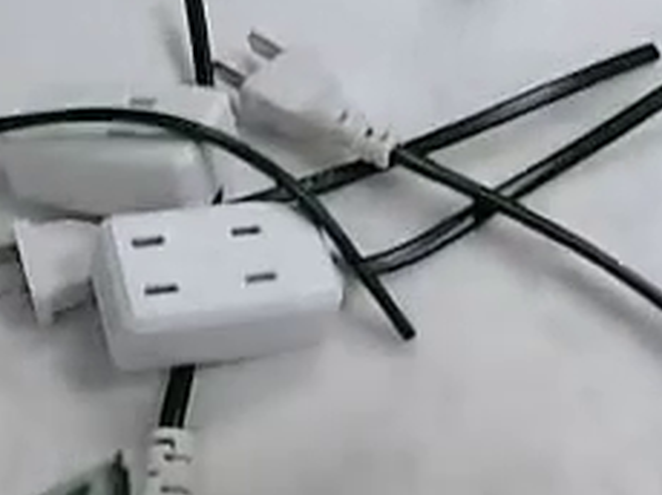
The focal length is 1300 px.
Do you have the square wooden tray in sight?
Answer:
no
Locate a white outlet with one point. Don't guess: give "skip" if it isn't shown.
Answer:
x=220, y=286
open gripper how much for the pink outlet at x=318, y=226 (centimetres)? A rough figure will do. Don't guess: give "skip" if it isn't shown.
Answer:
skip
